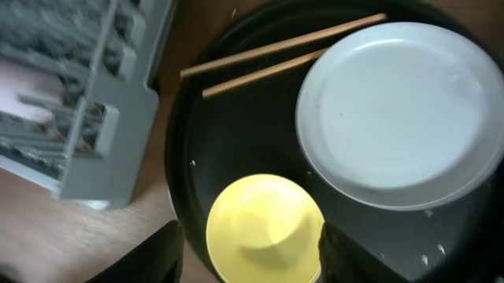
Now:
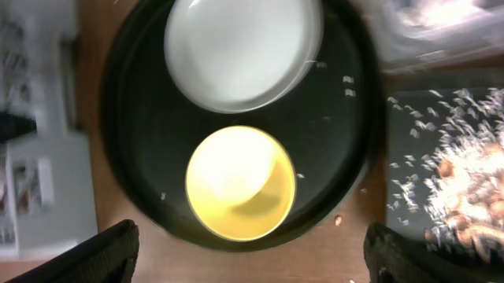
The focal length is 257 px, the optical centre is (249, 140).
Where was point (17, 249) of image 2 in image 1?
[61, 189]
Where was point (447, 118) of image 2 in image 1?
out of view
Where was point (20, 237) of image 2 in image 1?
[68, 178]
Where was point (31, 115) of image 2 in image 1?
[123, 56]
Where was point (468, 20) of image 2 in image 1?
out of view
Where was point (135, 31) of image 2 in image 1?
[260, 13]
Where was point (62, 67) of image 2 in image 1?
[167, 16]
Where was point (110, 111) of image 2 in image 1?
[197, 82]
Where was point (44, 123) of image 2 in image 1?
[131, 71]
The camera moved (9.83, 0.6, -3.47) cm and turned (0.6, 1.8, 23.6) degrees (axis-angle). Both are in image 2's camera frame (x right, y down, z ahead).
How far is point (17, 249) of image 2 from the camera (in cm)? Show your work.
Match in image 1: (61, 189)
Lens distortion: small
Corrected for the turn = (61, 189) rotated by (-0.6, -1.8, -23.6) degrees = (85, 268)
Parallax in x = 85 − 17 = 68 px
Pixels from centre = 85 − 249 = -164 px
Depth = (focal length × move right − pixels from centre × move ahead) ÷ parallax = (257 × 9.83 − (-164) × (-3.47)) ÷ 68 = (2526.31 − 569.08) ÷ 68 = 1957.23 ÷ 68 = 28.8 cm
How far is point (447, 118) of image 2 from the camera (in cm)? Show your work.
Match in image 1: out of view, so can't triangulate
Depth by eye ≈ 25.9 cm
